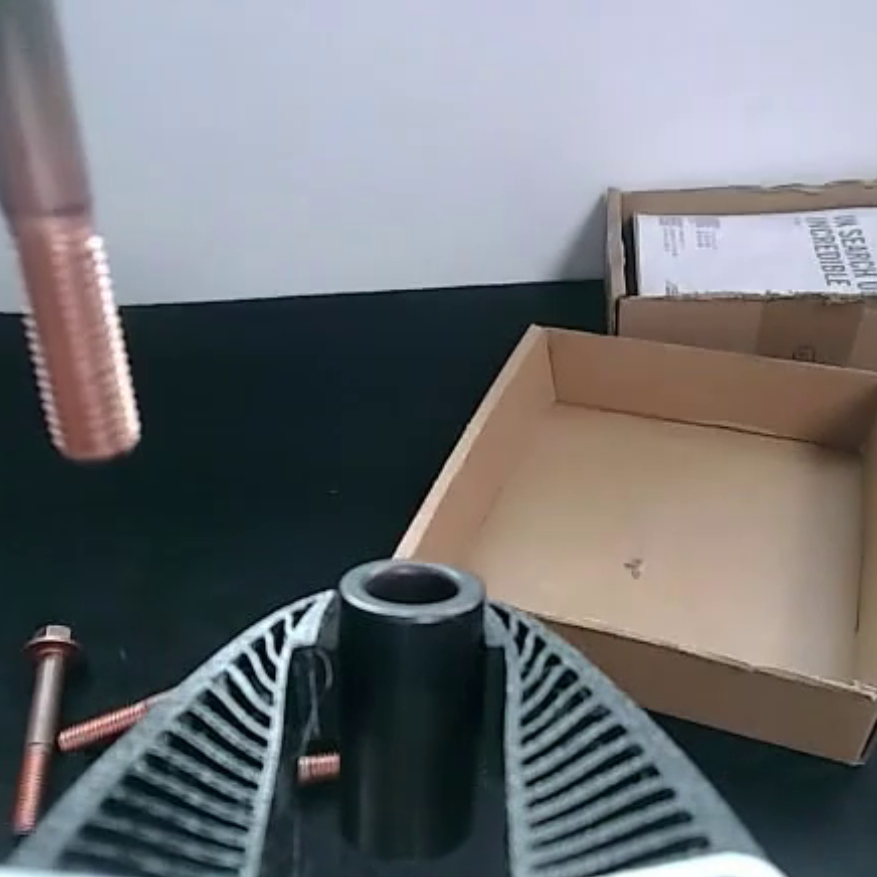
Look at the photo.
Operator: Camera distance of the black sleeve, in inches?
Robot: roughly 5 inches
